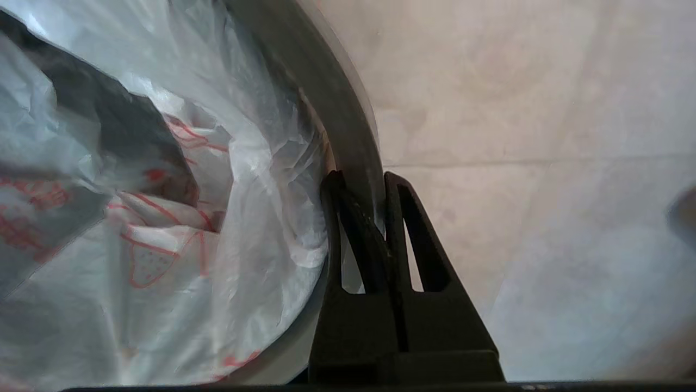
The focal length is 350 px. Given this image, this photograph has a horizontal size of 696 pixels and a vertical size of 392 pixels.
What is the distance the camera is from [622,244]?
551mm

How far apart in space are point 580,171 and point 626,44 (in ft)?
0.526

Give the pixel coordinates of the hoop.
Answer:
(348, 125)

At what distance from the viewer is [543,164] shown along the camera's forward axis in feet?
1.461

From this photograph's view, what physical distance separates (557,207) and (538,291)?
0.619 feet

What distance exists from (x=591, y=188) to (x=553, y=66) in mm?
203

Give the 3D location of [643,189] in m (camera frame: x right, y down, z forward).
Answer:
(0.413, -0.010, 0.483)

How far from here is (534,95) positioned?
38.6 centimetres

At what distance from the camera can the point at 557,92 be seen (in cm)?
38.6

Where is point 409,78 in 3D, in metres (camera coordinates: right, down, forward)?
(0.062, -0.124, 0.366)

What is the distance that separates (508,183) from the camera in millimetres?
462

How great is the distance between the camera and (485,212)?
49.1 centimetres

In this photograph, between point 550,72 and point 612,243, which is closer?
point 550,72

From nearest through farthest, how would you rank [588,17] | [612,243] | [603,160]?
[588,17] < [603,160] < [612,243]

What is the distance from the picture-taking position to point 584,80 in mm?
378

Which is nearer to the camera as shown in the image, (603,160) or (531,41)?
(531,41)

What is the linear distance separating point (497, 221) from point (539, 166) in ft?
0.320

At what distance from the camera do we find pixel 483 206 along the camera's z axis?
48.3cm
